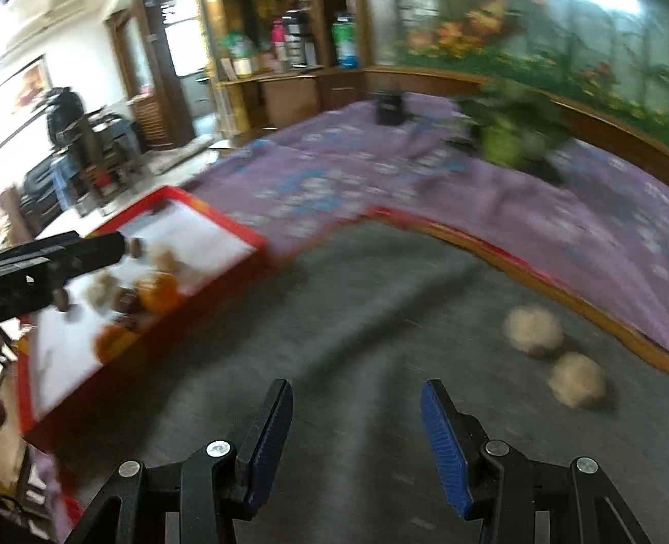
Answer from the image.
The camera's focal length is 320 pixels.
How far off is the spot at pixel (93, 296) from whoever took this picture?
240 mm
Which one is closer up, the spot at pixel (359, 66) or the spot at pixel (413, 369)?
the spot at pixel (413, 369)
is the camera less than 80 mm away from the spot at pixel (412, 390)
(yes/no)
no
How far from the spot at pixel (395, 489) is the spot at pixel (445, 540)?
38 mm
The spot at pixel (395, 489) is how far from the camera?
124 mm
